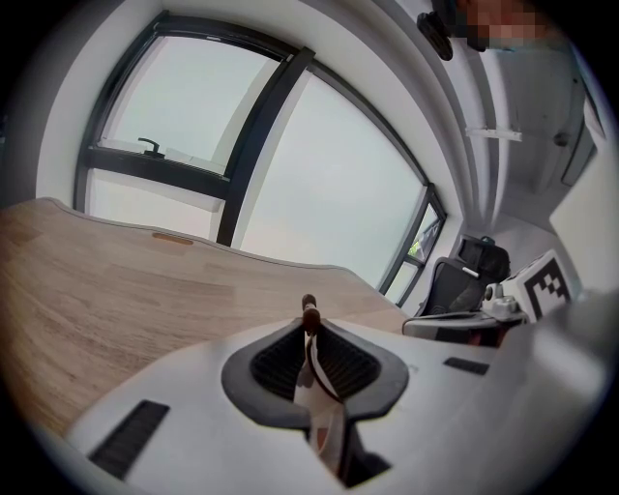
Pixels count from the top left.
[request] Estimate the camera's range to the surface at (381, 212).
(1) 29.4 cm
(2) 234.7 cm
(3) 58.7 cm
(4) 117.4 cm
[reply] (4)
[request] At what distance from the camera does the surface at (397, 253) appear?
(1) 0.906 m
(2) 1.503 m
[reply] (2)
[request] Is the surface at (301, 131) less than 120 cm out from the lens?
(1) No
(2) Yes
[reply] (2)
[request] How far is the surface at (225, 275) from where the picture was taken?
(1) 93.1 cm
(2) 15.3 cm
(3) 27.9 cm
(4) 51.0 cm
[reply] (3)
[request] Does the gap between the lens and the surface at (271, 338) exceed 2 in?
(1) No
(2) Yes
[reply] (2)
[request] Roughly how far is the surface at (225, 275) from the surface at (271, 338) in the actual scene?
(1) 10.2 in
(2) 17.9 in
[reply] (1)
